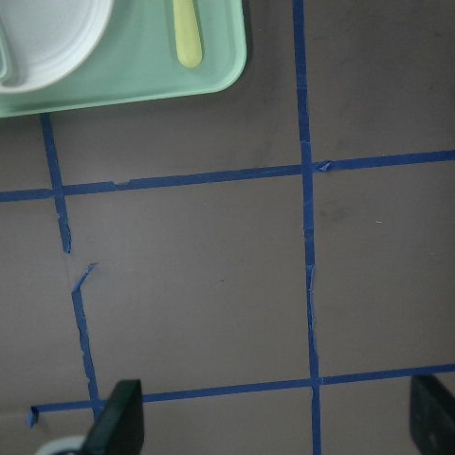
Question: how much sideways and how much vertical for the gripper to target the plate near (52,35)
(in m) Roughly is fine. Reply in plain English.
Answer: Shift 0.18 metres left and 0.20 metres up.

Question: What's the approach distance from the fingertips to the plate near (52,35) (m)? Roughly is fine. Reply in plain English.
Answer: Looks like 0.25 metres.

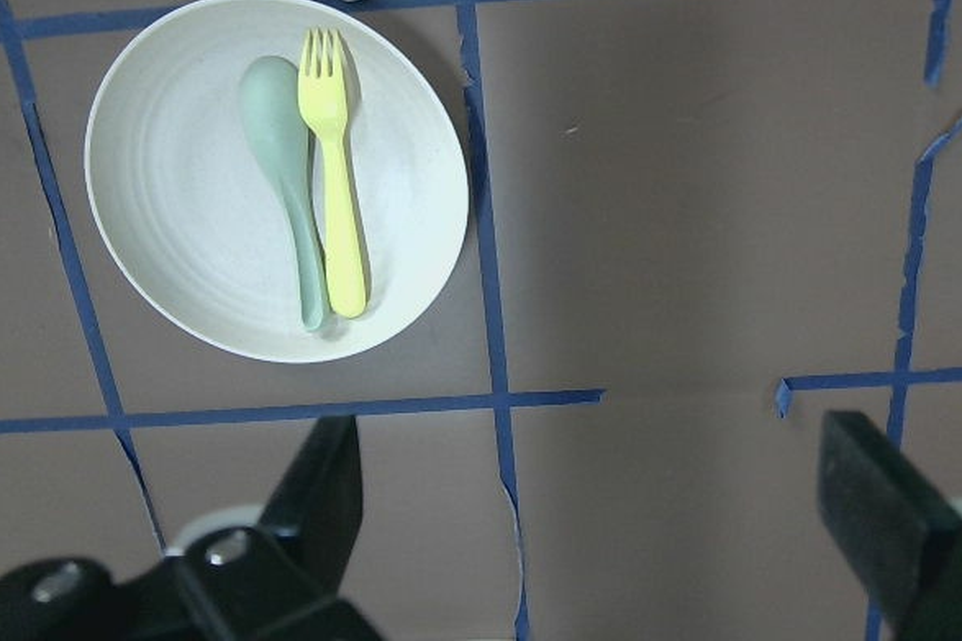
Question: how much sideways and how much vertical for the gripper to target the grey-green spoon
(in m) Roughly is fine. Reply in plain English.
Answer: Shift 0.15 metres left and 0.05 metres up.

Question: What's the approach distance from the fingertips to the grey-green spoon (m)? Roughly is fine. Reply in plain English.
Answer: Looks like 0.25 metres.

